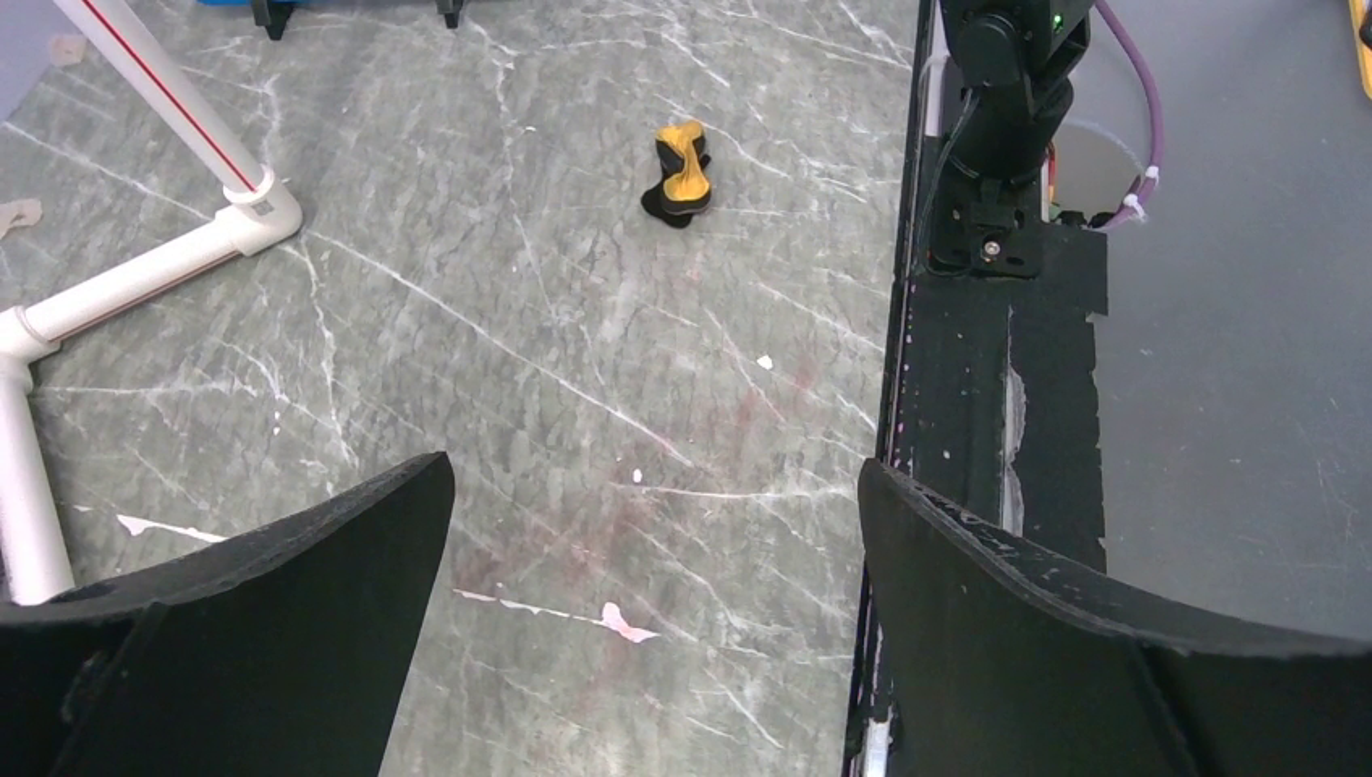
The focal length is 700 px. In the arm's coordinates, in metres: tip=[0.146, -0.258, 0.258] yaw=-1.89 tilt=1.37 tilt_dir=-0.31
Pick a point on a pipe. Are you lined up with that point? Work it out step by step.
Pipe: pixel (215, 152)
Going straight down, the gripper lands at: (697, 645)
Error right in the picture ~ -0.288 m
Error up in the picture ~ 0.265 m
Picture right, in the arm's axes = (cos(yaw), sin(yaw)) = (cos(-1.89), sin(-1.89)) = (-0.314, -0.949)
Picture up, in the arm's axes = (-sin(yaw), cos(yaw)) = (0.949, -0.314)
Move = error right * picture right + error up * picture up = -0.288 * (-0.314, -0.949) + 0.265 * (0.949, -0.314) = (0.342, 0.190) m
New position = tip + move = (0.146, -0.258) + (0.342, 0.190) = (0.488, -0.068) m
Distance to move = sqrt(0.342**2 + 0.190**2) = 0.391 m
Lined up (within 0.02 m)? 0.391 >= 0.02, so no
